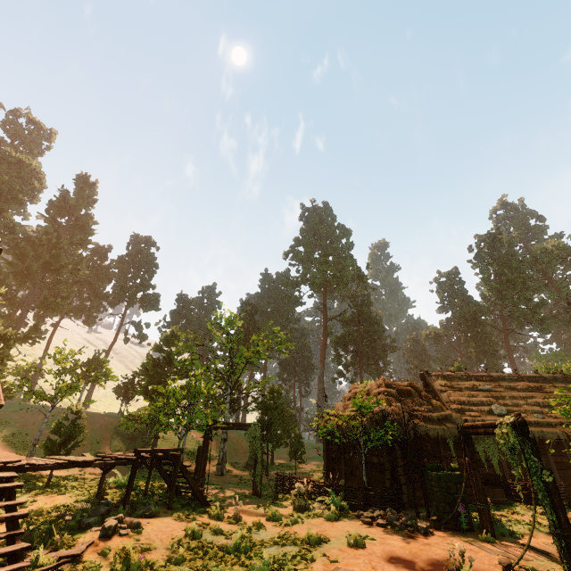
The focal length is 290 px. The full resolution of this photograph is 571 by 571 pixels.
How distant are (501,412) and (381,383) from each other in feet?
28.7

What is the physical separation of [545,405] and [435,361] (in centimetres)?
4191

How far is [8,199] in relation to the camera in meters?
36.6

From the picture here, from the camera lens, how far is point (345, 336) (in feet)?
173

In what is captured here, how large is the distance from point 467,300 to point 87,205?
72166mm

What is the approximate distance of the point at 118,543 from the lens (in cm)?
750

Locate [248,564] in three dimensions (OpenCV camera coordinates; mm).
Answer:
(-907, 6832, 6996)

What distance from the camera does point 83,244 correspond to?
4062 centimetres

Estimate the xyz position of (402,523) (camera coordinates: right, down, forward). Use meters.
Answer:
(4.42, 8.97, 10.77)

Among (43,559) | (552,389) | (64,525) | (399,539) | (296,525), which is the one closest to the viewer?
(43,559)

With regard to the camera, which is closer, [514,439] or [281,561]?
[281,561]

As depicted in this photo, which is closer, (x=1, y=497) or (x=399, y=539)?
(x=1, y=497)

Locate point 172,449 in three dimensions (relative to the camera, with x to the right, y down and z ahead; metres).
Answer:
(-4.57, 6.63, 11.56)

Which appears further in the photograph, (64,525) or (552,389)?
(552,389)

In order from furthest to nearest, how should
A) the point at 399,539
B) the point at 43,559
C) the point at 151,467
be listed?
the point at 151,467, the point at 399,539, the point at 43,559

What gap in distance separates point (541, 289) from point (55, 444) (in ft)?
236

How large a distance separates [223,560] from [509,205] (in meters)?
91.4

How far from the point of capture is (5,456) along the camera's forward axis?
2075cm

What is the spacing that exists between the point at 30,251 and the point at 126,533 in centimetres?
4136

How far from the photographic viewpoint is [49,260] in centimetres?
3653

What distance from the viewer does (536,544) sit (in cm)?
941

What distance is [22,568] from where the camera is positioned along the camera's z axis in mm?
5598

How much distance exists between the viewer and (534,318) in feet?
175
